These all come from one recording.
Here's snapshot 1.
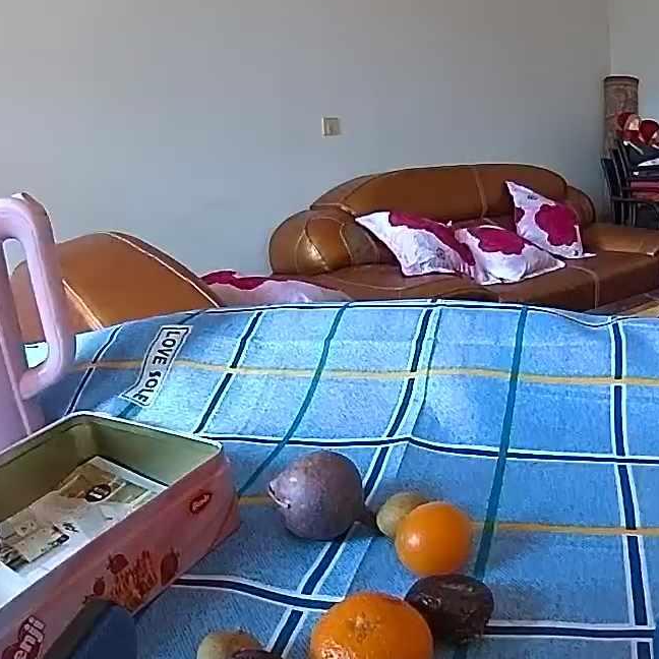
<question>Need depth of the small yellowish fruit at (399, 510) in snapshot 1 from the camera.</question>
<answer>31.9 centimeters</answer>
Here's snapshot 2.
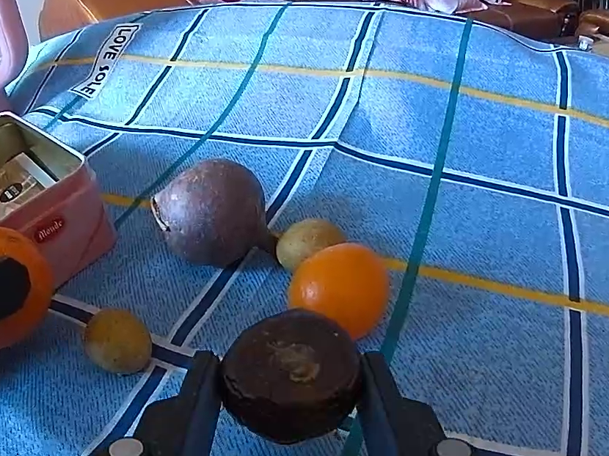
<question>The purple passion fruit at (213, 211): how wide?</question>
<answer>4.6 centimeters</answer>
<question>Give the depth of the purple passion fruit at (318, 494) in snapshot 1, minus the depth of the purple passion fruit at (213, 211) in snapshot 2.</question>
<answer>13.3 centimeters</answer>
